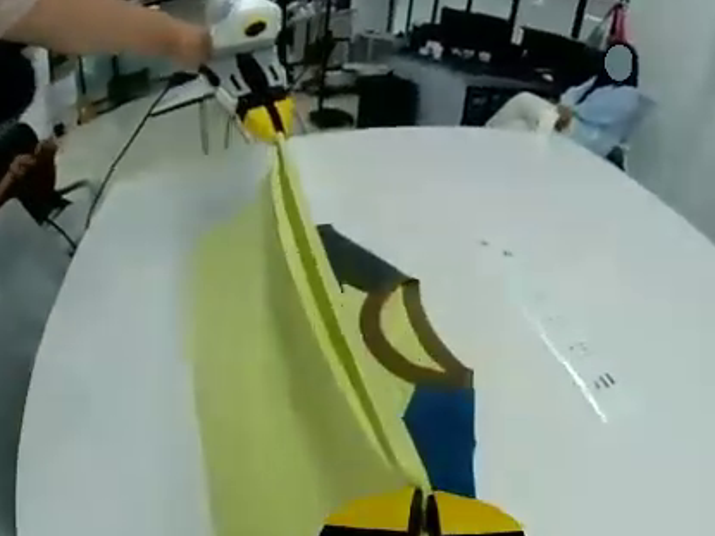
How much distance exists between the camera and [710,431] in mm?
209

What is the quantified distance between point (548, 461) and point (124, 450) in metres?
0.345

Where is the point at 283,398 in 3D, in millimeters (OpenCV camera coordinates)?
(-57, 94, 253)

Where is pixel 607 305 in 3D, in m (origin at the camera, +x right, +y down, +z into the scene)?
(0.290, 0.036, 0.354)

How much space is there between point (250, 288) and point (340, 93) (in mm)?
4191

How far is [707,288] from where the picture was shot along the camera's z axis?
0.390 metres

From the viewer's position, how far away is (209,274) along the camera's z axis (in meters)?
0.388

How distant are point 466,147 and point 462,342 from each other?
538 millimetres

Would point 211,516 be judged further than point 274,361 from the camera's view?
No

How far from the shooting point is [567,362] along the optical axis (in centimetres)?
29.3

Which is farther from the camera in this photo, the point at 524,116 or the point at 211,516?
the point at 524,116

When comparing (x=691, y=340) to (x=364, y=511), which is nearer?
(x=364, y=511)

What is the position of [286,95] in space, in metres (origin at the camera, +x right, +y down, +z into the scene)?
(-0.082, -0.189, 0.363)

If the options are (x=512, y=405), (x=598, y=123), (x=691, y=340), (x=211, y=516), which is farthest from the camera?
(x=598, y=123)

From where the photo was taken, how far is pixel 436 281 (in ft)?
1.248

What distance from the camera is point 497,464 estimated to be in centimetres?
22.4

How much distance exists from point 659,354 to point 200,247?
1.844 feet

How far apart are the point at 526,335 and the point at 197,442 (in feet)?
1.020

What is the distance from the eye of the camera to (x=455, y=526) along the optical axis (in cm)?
7.1

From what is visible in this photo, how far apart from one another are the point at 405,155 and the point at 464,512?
0.649 metres

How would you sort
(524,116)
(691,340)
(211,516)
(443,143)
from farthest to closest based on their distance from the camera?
(524,116)
(443,143)
(691,340)
(211,516)

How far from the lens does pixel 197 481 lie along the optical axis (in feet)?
0.710

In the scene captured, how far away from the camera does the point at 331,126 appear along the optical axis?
3.110 meters
